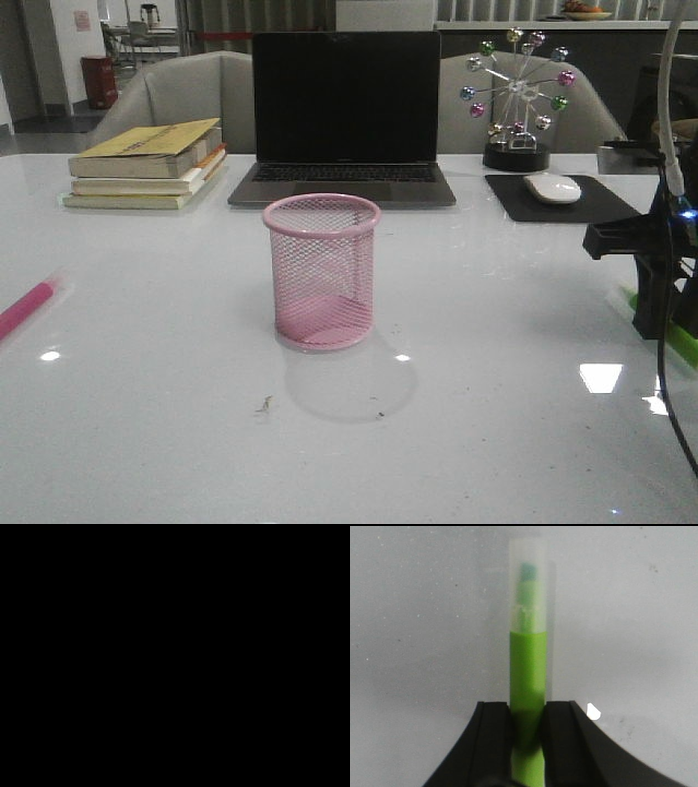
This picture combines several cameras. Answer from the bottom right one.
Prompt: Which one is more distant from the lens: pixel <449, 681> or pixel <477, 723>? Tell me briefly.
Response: Probably pixel <449, 681>.

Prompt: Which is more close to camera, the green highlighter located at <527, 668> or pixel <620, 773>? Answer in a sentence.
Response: I'd say pixel <620, 773>.

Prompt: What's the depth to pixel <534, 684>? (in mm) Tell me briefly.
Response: Close to 107 mm.

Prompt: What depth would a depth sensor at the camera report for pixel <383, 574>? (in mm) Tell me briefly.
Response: Maybe 113 mm.

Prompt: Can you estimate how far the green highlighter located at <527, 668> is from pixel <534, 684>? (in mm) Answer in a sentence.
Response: I get 7 mm.

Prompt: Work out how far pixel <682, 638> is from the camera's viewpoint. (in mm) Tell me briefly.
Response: Maybe 123 mm.

